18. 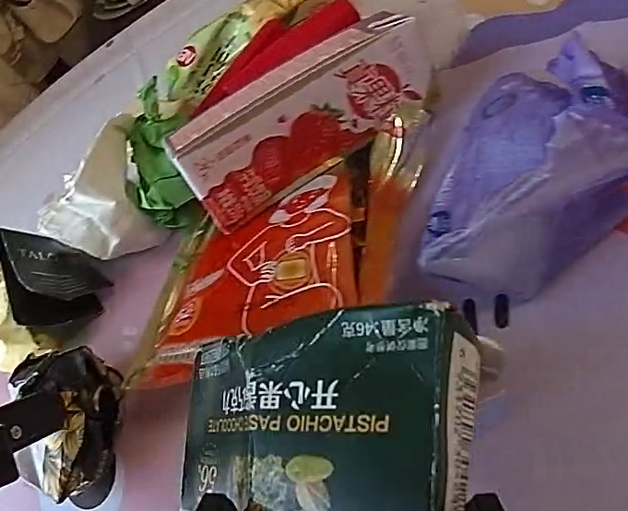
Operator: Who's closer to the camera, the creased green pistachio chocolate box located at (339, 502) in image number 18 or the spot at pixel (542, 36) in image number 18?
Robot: The creased green pistachio chocolate box located at (339, 502) in image number 18.
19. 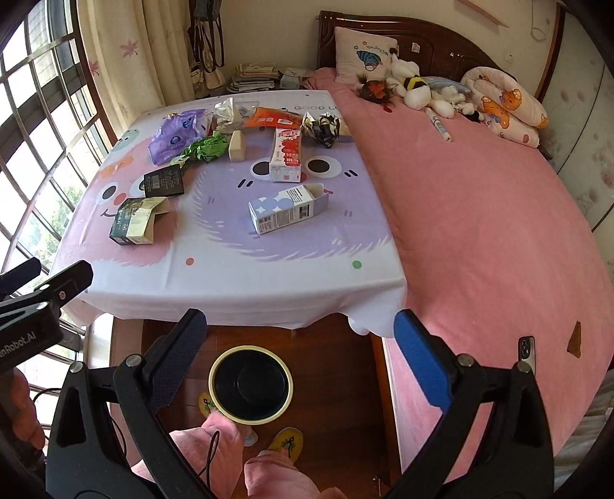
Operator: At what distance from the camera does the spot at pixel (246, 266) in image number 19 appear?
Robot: ~32.1 centimetres.
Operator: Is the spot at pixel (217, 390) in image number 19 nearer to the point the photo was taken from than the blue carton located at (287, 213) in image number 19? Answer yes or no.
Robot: No.
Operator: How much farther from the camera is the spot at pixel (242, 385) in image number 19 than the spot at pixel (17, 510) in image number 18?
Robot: 37.1 centimetres.
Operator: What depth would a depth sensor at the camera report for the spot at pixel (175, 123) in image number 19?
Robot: ~38.3 centimetres.
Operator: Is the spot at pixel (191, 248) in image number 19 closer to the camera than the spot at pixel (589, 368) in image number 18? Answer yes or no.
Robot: No.
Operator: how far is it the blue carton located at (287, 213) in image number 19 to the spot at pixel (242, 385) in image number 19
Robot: ~62.3 centimetres.
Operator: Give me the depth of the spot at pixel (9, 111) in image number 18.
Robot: ~74.1 centimetres.
